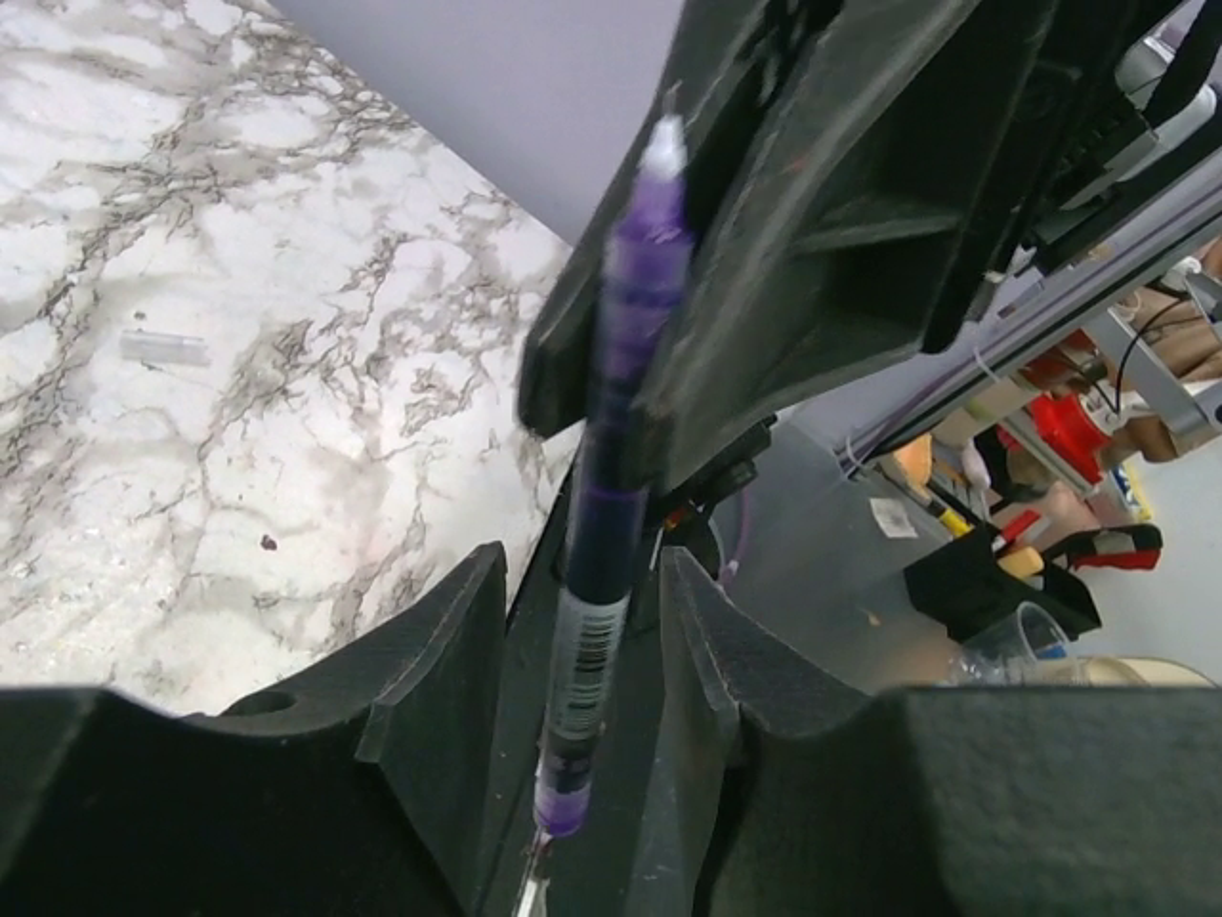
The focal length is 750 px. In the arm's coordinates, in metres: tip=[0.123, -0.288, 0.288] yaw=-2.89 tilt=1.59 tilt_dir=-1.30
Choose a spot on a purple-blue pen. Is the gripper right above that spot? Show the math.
Purple-blue pen: pixel (646, 256)
Where the gripper would land: (583, 562)
Offset right in the picture: about -0.037 m (as if seen from straight overhead; perspective puts the point's pixel right of the landing spot)
Offset up in the picture: about -0.014 m (as if seen from straight overhead; perspective puts the point's pixel above the landing spot)
Picture right, in the arm's axes = (cos(yaw), sin(yaw)) = (cos(-2.89), sin(-2.89)) = (-0.969, -0.249)
Picture up, in the arm's axes = (-sin(yaw), cos(yaw)) = (0.249, -0.969)
Move = offset right * picture right + offset up * picture up = -0.037 * (-0.969, -0.249) + (-0.014) * (0.249, -0.969) = (0.032, 0.023) m
Target = tip + move = (0.123, -0.288) + (0.032, 0.023) = (0.155, -0.265) m
Length of the move = sqrt(0.032^2 + 0.023^2) = 0.039 m
Lined up (within 0.02 m)? 0.039 >= 0.02, so no
